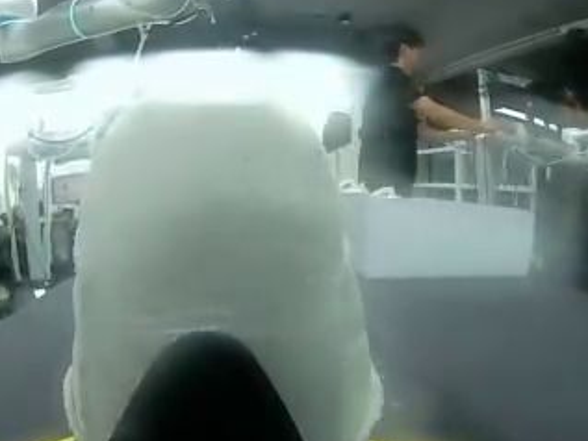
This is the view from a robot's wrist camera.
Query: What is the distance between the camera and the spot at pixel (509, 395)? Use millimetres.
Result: It's about 179 mm away.
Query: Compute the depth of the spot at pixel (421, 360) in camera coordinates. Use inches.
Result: Around 9.0 in.
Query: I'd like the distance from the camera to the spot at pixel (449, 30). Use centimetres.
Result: That's 389.4 cm.
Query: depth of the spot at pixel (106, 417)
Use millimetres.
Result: It's about 67 mm away.
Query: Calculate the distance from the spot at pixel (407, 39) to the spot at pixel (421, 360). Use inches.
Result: They're about 199.9 in apart.
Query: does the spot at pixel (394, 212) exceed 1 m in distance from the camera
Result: No
